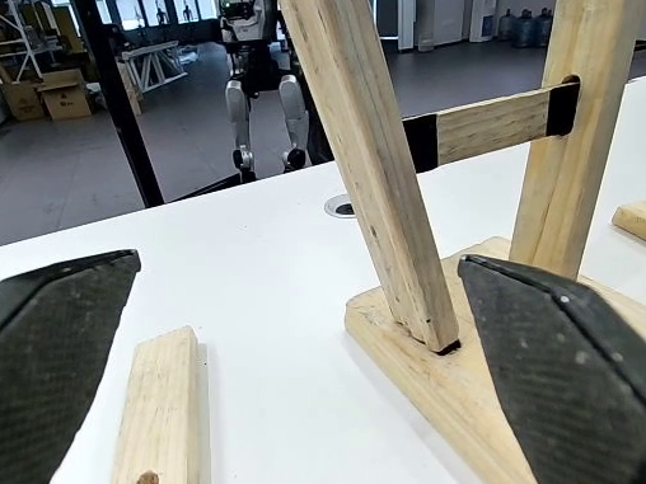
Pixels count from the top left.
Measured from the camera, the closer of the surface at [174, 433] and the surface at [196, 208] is the surface at [174, 433].
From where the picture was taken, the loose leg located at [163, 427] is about 186 mm away.
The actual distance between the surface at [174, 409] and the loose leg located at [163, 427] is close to 10 mm.
